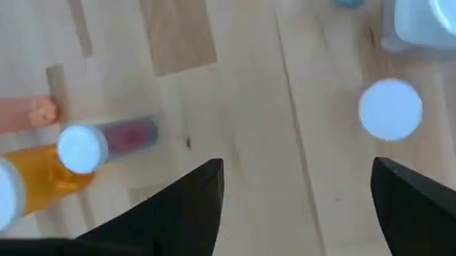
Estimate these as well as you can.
(1) fingertips to the white cap @ (391, 103), full move in tool frame pls
Give it in metres. Roughly is fine. Answer in a sentence.
Solution: To touch the white cap @ (391, 103), the robot must shift its gripper 0.04 meters right, 0.01 meters up and 0.04 meters forward.
